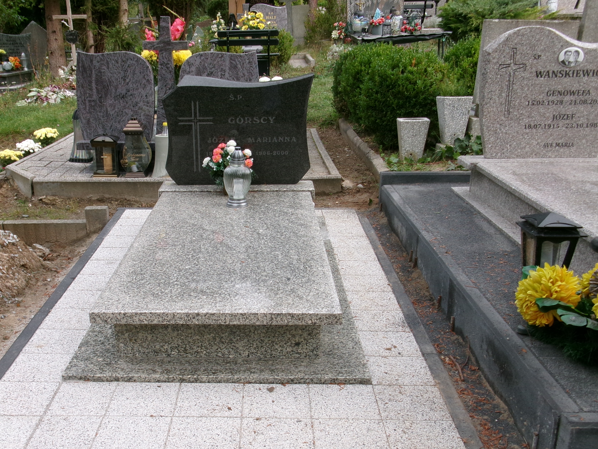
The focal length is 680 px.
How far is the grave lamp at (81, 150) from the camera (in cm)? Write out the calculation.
Edge pixels: (76, 109), (72, 162)
Actual span ≈ 37.7 cm
Span in the image = √((76 - 72)² + (162 - 109)²) = 53 px
Distance from the camera = focal length × actual span / span in the image = 680 × 37.7 / 53 = 483.7 cm
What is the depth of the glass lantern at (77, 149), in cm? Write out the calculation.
Edge pixels: (76, 109), (71, 162)
Actual span ≈ 38.1 cm
Span in the image = √((76 - 71)² + (162 - 109)²) = 53 px
Distance from the camera = focal length × actual span / span in the image = 680 × 38.1 / 53 = 488.8 cm
